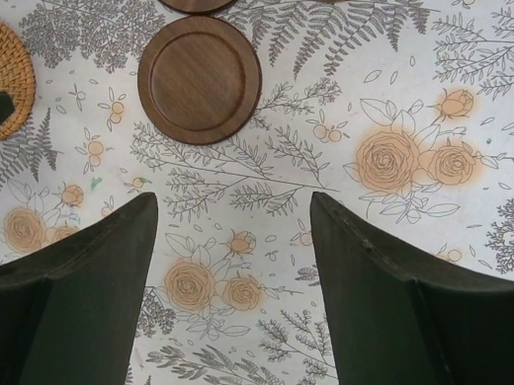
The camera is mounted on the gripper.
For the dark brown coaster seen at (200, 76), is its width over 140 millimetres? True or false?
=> False.
